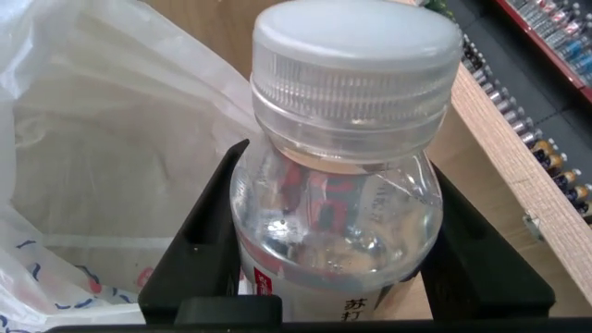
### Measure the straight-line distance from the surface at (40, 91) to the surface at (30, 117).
about 2.2 centimetres

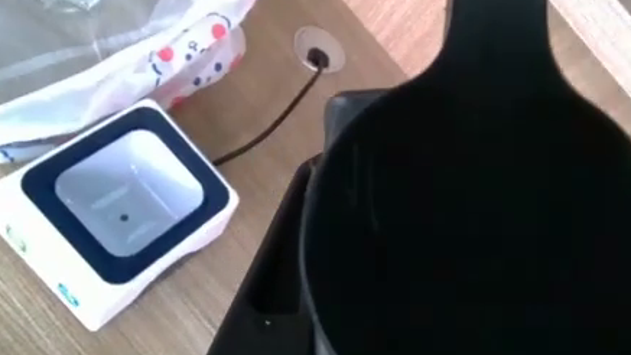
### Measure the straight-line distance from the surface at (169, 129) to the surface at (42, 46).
about 11.3 centimetres

